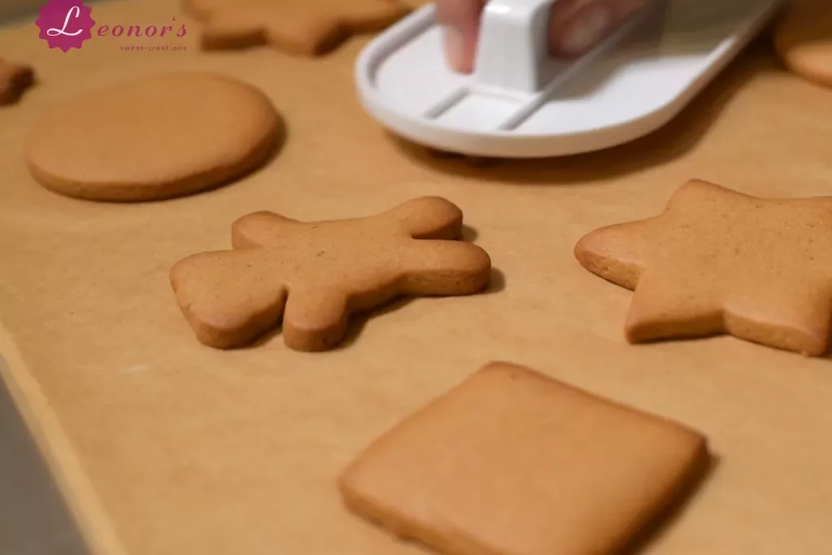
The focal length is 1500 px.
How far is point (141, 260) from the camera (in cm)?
38.7
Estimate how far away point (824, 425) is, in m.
0.330
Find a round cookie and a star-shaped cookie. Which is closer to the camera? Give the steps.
Round cookie: pixel (154, 137), depth ≈ 42.3 cm
Star-shaped cookie: pixel (747, 268), depth ≈ 35.6 cm
Compare the depths: 35.6 < 42.3
Closer: star-shaped cookie
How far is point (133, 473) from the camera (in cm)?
33.1
